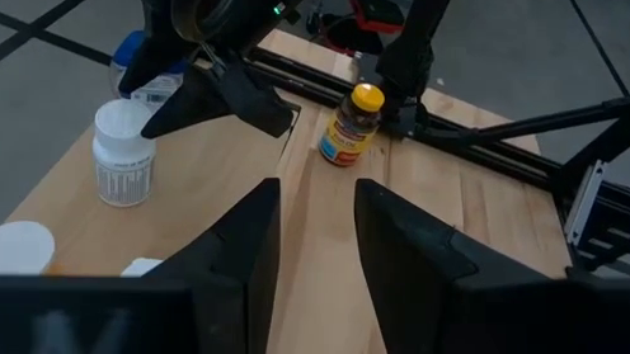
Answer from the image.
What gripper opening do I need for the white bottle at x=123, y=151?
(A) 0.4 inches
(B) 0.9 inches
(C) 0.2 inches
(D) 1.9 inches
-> (D)
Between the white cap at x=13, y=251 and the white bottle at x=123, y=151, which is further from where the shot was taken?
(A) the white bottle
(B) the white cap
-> (A)
